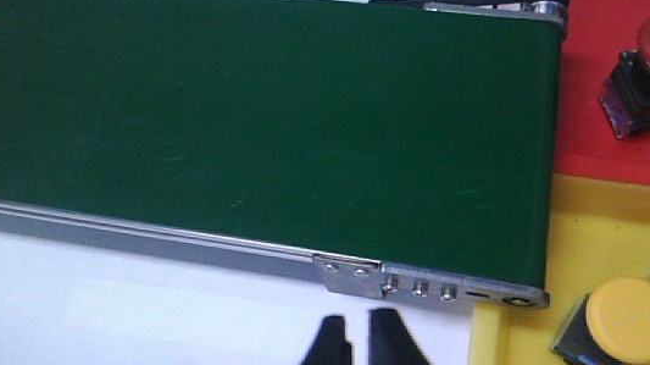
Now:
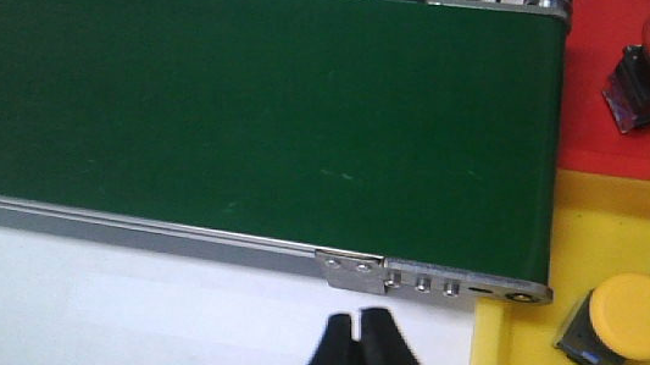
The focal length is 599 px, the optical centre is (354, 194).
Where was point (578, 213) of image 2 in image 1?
[575, 217]
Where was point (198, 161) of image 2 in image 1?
[196, 166]
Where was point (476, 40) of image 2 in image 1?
[473, 46]
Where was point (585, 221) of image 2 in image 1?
[582, 225]
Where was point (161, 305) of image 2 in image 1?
[160, 310]
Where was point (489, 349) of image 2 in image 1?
[486, 353]
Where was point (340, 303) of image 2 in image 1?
[338, 306]
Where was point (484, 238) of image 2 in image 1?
[481, 243]
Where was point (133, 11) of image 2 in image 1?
[132, 17]
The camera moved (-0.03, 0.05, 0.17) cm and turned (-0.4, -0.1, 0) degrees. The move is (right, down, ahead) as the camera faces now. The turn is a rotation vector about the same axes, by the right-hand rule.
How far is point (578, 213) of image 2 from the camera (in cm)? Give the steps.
Same point in image 1: (575, 217)
Lens distortion: small
Corrected for the turn = (575, 217) rotated by (0.4, 0.1, 0) degrees = (576, 213)
Parallax in x = 576 - 578 = -2 px, too small to triangulate
Depth ~ 35.9 cm
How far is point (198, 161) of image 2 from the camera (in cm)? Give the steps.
Same point in image 1: (196, 166)
Lens distortion: small
Corrected for the turn = (196, 166) rotated by (0.4, 0.1, 0) degrees = (197, 162)
Parallax in x = 197 - 198 = -1 px, too small to triangulate
Depth ~ 31.3 cm
